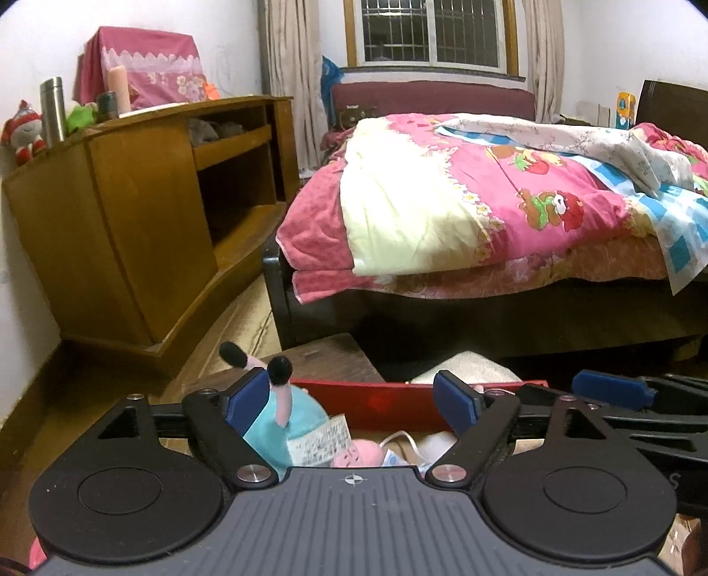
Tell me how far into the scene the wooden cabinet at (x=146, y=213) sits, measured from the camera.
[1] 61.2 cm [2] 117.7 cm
1
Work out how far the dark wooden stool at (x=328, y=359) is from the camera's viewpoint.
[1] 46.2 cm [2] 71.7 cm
1
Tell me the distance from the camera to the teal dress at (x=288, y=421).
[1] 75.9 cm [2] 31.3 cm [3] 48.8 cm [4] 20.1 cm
4
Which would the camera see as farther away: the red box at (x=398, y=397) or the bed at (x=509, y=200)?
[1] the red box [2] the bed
2
